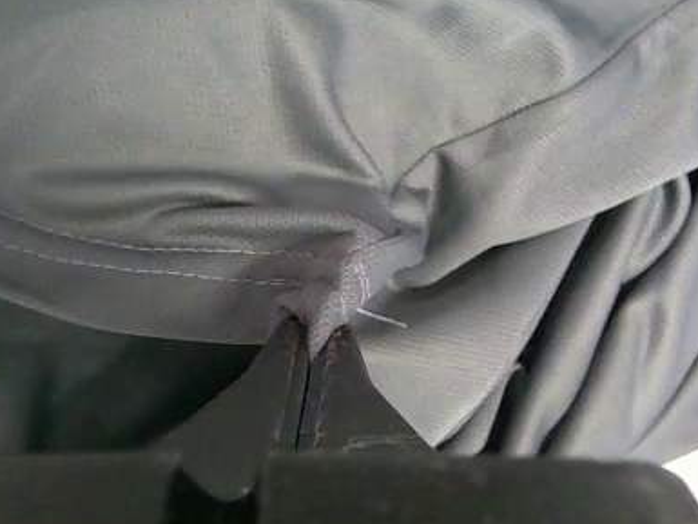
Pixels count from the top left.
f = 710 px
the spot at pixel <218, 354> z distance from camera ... 0.17m
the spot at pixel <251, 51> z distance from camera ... 0.15m
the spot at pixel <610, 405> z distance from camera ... 0.24m
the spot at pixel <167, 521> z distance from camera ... 0.04m
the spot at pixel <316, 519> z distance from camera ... 0.03m
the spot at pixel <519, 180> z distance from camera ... 0.19m
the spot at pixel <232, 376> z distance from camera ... 0.17m
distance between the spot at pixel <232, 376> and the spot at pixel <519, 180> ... 0.09m
